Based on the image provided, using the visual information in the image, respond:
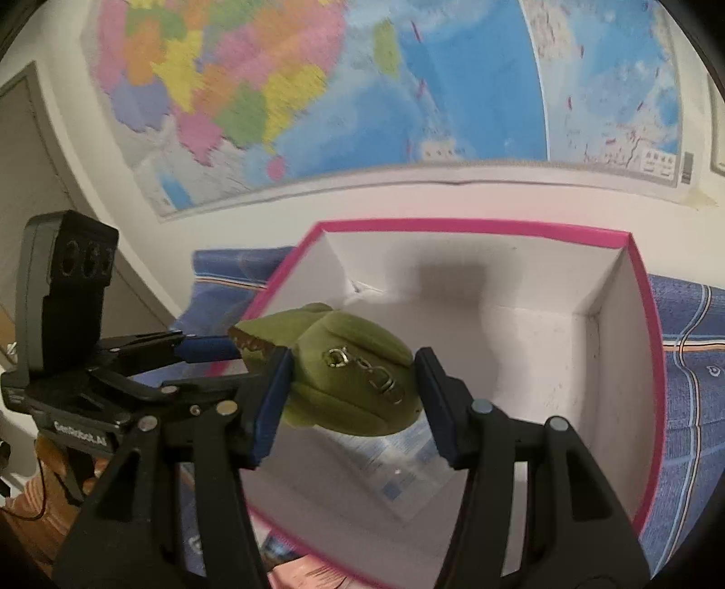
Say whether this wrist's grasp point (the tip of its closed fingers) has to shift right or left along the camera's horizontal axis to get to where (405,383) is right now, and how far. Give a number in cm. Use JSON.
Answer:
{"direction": "right", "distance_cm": 2.1}

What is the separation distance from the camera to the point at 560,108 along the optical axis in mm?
122

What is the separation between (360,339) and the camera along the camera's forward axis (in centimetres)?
10.7

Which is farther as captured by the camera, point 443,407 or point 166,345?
point 166,345

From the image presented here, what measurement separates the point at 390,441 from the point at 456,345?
0.357 feet

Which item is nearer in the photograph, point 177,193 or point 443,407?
point 443,407

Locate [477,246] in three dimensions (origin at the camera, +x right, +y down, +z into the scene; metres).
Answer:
(0.103, -0.031, 0.211)

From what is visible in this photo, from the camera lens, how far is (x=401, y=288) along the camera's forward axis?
0.30 meters

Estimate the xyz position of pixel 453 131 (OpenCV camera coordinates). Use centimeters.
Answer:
(7.8, -11.8, 18.1)

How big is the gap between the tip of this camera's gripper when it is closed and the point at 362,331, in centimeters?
2.7

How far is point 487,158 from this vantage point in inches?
7.21

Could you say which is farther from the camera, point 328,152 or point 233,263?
point 233,263

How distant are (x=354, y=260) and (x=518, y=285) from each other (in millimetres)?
169

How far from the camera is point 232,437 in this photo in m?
0.07

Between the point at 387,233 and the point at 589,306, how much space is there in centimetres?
20.7

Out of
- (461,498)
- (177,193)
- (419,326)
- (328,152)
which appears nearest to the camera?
(461,498)

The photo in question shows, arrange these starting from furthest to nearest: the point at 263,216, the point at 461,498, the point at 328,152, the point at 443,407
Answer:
the point at 263,216, the point at 328,152, the point at 461,498, the point at 443,407

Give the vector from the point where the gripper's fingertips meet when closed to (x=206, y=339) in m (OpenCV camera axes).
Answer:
(-0.104, 0.002, 0.047)

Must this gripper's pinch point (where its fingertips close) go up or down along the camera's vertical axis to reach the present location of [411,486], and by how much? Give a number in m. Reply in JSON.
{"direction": "down", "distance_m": 0.109}

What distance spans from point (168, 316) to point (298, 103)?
147.5 cm

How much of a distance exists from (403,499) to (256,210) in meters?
0.38

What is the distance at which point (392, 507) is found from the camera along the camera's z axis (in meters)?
0.15

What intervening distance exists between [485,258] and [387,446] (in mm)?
171

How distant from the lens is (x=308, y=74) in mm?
191

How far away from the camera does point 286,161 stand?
0.919 feet

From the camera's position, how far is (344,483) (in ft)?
0.60

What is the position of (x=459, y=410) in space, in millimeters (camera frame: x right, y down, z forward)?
(33, 39, 76)
